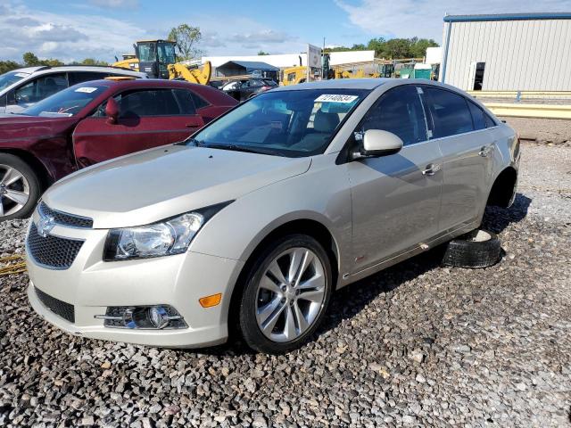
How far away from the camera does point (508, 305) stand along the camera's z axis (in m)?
3.50

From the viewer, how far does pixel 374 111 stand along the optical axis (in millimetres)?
3334

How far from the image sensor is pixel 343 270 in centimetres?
307

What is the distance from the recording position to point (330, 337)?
9.98ft

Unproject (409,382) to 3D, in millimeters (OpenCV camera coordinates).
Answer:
(708, 962, 2584)

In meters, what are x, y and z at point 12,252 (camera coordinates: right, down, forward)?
(-2.65, 0.38, 4.42)

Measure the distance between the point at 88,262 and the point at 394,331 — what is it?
2.01 m

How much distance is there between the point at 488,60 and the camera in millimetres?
20875

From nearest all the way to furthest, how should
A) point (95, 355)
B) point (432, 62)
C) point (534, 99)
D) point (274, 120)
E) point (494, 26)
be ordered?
point (95, 355), point (274, 120), point (534, 99), point (494, 26), point (432, 62)

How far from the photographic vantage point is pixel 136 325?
240 cm

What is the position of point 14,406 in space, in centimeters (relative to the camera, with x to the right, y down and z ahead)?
(-141, 100, 237)

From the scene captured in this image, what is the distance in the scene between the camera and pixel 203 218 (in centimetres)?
235

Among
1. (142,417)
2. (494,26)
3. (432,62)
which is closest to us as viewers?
(142,417)

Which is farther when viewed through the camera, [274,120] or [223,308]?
[274,120]

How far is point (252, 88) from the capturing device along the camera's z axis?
87.1 ft

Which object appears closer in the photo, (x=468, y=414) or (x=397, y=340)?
(x=468, y=414)

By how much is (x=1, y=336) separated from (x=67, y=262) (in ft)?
3.54

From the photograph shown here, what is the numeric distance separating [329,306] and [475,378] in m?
1.16

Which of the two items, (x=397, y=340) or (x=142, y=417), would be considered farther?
(x=397, y=340)

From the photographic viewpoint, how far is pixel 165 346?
2398 mm

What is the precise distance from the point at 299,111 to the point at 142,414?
7.69ft

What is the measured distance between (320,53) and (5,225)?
21118 millimetres

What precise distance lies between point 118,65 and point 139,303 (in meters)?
26.5
